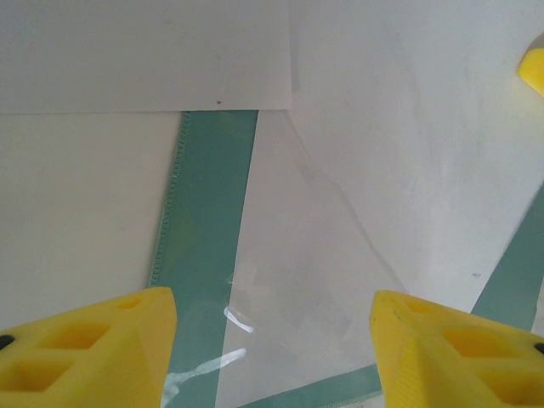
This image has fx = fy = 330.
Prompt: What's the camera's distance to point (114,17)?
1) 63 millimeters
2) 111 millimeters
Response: 2

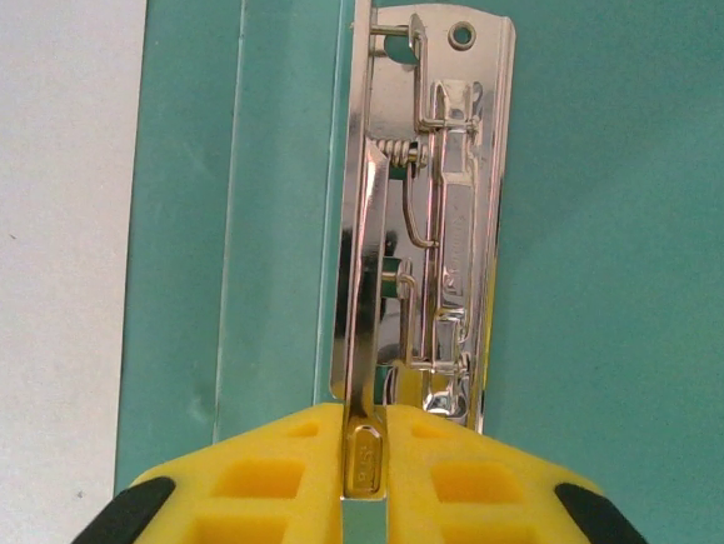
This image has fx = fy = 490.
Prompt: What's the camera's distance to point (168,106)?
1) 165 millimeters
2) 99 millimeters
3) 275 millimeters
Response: 2

